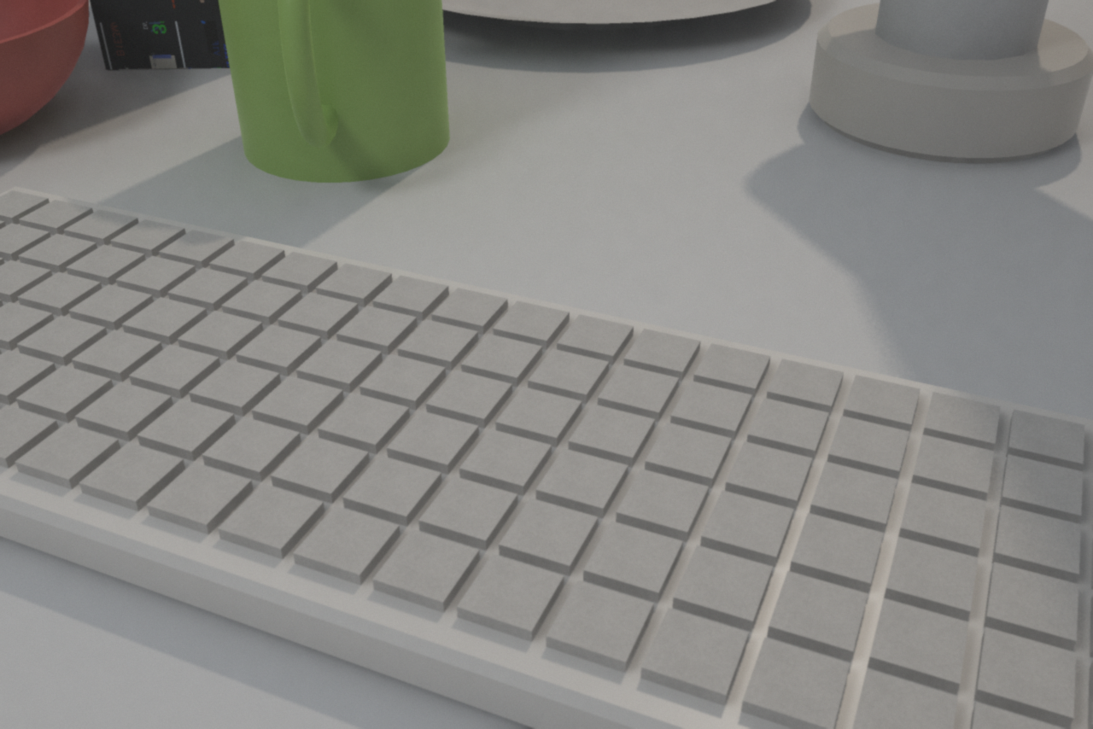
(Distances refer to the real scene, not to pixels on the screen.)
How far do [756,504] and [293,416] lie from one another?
0.112m

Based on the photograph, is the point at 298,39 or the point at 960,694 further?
the point at 298,39

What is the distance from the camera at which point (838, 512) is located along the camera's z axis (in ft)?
0.770

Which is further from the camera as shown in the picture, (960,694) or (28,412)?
(28,412)

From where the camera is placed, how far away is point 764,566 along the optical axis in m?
0.221

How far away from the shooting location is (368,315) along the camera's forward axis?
30.3cm

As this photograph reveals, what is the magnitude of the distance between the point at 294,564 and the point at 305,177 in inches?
8.87

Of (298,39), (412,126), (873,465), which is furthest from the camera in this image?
(412,126)

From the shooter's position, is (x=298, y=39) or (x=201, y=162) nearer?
(x=298, y=39)

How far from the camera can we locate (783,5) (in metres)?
0.611

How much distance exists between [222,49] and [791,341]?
33.5cm

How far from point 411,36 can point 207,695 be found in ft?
0.864

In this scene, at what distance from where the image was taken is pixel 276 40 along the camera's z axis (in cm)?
38.8

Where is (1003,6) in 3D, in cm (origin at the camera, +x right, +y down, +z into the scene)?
(17.4, -13.6, 41.4)

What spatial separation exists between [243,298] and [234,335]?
0.020 metres

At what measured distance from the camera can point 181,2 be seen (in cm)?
50.8

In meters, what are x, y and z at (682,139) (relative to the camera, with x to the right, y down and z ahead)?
(0.056, -0.093, 0.450)

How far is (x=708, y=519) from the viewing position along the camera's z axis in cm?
23.7

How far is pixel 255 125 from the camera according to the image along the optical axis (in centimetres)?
41.5

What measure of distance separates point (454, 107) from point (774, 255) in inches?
7.19

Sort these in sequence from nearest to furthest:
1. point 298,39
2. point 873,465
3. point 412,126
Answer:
point 873,465 → point 298,39 → point 412,126

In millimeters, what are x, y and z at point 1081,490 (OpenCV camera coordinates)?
(118, 28, 240)

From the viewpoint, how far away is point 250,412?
0.270 m
